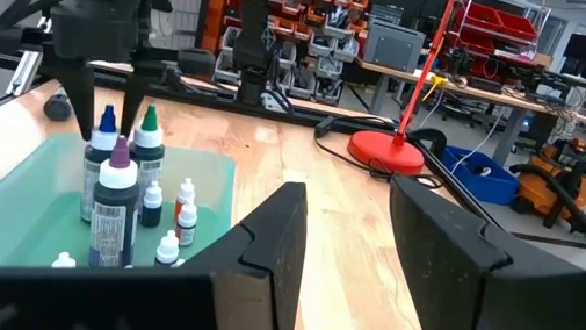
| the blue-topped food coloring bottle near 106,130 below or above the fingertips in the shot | above |
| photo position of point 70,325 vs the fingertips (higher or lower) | lower |
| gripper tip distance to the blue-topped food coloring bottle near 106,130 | 308 millimeters |
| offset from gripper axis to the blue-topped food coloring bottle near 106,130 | 201 millimeters left; 69 millimeters down |
